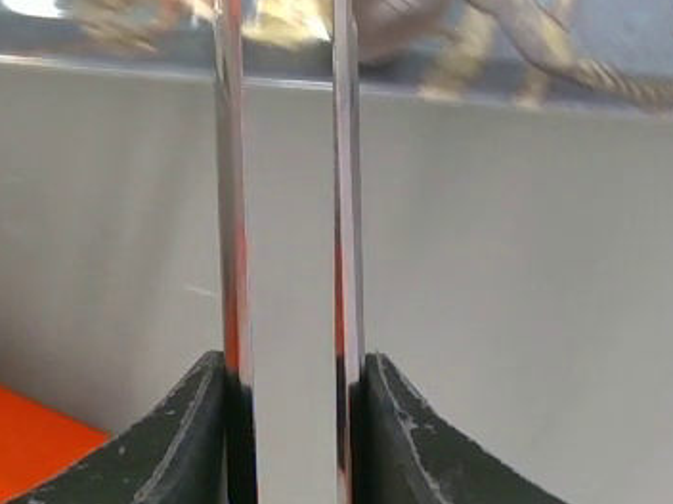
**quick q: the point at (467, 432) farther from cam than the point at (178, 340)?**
yes

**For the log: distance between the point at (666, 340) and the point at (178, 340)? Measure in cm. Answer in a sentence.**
The vector from the point at (666, 340) to the point at (178, 340) has a length of 18.9 centimetres.

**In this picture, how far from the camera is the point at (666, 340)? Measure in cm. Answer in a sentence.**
Seen from the camera, the point at (666, 340) lies at a depth of 29.8 centimetres.

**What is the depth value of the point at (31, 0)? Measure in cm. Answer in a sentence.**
The distance from the camera to the point at (31, 0) is 20.5 centimetres.

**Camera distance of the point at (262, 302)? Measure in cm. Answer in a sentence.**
The z-distance from the camera to the point at (262, 302) is 25.6 centimetres.

